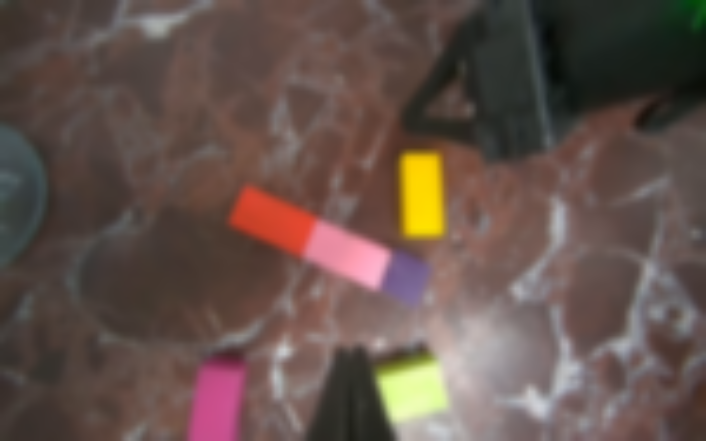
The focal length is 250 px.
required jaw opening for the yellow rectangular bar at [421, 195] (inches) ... 1.3
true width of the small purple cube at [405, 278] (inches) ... 1.2
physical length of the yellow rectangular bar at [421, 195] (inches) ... 2.4
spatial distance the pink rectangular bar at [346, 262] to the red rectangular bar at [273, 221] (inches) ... 2.4
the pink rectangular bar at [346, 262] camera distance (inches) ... 7.1
